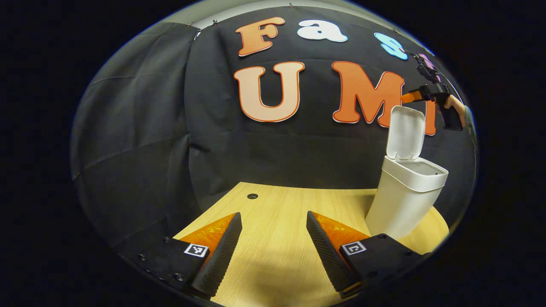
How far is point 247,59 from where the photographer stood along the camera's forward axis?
1.554 feet

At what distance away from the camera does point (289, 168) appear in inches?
24.33

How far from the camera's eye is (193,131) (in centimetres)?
52.7

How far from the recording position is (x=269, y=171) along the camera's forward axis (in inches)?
25.45

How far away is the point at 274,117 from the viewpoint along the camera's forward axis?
1.772 ft

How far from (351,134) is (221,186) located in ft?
2.330

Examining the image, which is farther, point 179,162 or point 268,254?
point 179,162

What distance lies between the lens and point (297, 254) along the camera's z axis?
29.1 cm

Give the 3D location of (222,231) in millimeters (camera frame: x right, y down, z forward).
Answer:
(-45, 75, 97)

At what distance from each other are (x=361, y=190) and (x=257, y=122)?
659mm

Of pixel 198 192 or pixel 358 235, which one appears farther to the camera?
pixel 198 192

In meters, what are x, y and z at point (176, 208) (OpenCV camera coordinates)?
(-0.466, 0.283, 0.490)

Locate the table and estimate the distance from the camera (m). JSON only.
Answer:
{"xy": [273, 213], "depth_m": 0.513}

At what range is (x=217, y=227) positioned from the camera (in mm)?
105

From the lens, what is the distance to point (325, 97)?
18.38 inches

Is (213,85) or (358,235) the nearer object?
(358,235)

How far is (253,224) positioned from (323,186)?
383 mm

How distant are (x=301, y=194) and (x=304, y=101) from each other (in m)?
0.486
